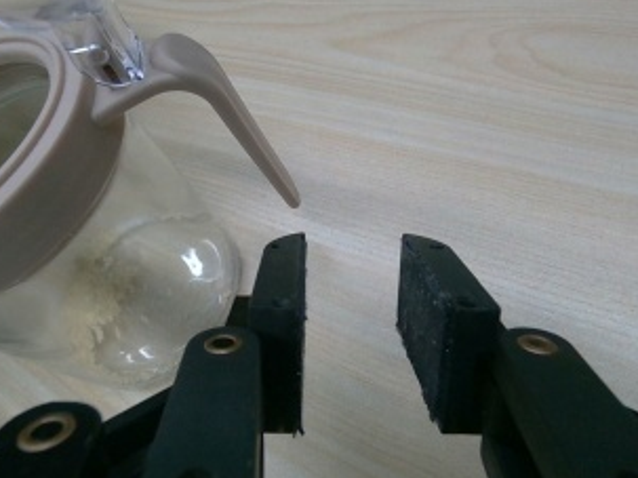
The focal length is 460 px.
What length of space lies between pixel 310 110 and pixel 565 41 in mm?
113

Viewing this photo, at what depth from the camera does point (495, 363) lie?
0.236 ft

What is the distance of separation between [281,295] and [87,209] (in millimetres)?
55

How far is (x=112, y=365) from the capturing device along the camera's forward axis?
171 mm

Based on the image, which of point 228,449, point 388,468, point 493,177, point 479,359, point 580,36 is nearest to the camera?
point 228,449

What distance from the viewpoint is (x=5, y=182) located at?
0.091 m

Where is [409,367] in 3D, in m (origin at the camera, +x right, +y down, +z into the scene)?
(0.029, 0.041, 0.145)

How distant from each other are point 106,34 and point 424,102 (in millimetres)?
138

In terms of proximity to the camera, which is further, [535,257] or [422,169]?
[422,169]

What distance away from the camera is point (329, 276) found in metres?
0.168

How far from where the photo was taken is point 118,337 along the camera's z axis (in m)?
0.174

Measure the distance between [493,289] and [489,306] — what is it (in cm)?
8.2

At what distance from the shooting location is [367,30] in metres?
0.231

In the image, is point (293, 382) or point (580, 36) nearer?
point (293, 382)

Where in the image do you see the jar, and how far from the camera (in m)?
[24, 220], 0.092 m

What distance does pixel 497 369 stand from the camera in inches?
2.79

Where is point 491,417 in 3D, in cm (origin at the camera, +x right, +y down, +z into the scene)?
(2.7, 2.8, 7.3)

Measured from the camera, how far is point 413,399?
14.0 centimetres
